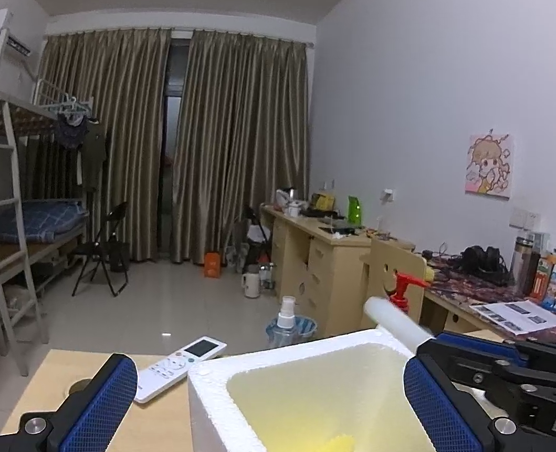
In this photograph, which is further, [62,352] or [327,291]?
[327,291]

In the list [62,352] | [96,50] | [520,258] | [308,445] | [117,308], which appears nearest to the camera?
[308,445]

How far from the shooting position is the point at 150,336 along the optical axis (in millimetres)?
1845

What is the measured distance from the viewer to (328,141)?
3.20 metres

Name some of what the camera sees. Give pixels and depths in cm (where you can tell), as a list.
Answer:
- box (213, 432): 13.7 cm
- white plastic remote (180, 369)

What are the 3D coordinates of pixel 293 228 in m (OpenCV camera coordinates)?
(0.120, 0.022, 2.473)

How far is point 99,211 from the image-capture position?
3176mm

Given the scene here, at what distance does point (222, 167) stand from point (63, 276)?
2.04 m

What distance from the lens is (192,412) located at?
176mm

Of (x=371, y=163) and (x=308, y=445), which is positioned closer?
(x=308, y=445)

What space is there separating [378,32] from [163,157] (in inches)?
100.91

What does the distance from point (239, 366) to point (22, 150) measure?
3.98 metres

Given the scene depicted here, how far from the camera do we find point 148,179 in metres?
3.31

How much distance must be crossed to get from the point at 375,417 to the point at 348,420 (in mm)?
24

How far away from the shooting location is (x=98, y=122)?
3.03m

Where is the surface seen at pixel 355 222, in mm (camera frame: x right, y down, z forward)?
(614, -33, 2536)

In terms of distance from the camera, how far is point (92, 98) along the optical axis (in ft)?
9.79

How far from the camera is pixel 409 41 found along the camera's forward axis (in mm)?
1878
